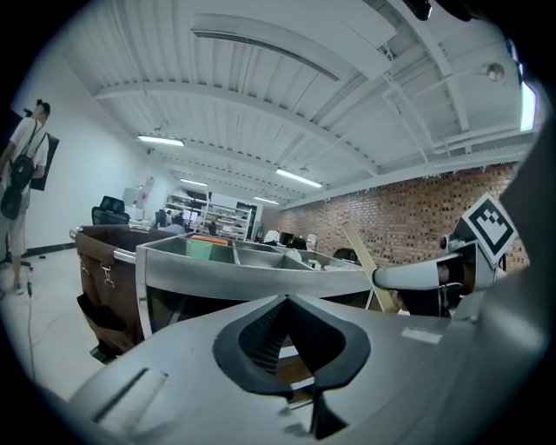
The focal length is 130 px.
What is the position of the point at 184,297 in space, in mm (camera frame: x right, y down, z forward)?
(-389, 310, 424)

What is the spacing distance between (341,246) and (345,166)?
179.0 cm

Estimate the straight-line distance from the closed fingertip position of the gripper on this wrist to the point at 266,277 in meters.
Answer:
0.18

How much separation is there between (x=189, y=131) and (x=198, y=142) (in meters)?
0.43

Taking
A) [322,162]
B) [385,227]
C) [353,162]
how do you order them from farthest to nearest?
[322,162] → [353,162] → [385,227]

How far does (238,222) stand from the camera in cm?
458.9

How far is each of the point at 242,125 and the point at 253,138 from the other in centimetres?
38.4

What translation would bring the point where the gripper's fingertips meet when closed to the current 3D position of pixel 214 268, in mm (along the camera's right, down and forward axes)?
(-137, 39, 124)

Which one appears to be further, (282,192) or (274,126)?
(282,192)

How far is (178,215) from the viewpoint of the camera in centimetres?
377.6

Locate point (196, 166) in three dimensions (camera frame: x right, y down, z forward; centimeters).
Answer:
(-275.8, -186.7, 374.9)

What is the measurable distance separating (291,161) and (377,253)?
2644 mm

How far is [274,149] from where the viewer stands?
2.63m

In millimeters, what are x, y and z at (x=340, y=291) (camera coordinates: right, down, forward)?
(187, 215, 356)

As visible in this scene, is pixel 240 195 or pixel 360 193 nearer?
pixel 360 193

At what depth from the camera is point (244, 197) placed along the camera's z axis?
4722 millimetres

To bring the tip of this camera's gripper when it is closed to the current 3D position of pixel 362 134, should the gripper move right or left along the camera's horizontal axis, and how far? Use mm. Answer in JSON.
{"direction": "right", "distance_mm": 1292}

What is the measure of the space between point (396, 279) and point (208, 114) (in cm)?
291.0

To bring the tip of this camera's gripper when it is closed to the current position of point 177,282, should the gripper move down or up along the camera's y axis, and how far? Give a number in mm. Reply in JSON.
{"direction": "down", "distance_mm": 65}

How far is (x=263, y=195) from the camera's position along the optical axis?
472.5 centimetres

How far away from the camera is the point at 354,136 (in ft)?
5.66

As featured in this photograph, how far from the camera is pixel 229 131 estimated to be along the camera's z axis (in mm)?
2206

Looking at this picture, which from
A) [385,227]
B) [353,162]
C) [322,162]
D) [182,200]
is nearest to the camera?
[385,227]

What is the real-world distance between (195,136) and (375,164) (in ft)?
13.09

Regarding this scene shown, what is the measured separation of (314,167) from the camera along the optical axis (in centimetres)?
296.1

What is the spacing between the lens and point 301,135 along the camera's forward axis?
79.95 inches

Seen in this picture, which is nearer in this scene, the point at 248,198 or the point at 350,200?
the point at 350,200
